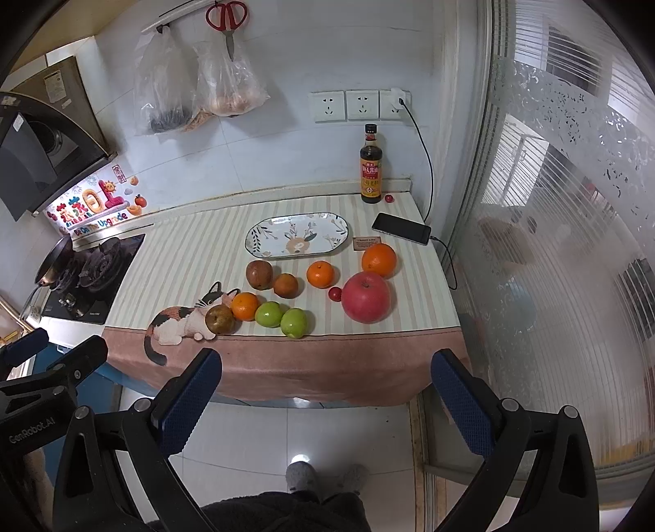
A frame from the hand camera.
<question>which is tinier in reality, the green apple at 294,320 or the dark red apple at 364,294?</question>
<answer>The green apple</answer>
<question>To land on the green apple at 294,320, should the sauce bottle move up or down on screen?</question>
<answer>Down</answer>
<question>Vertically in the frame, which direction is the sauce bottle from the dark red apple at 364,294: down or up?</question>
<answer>Up</answer>
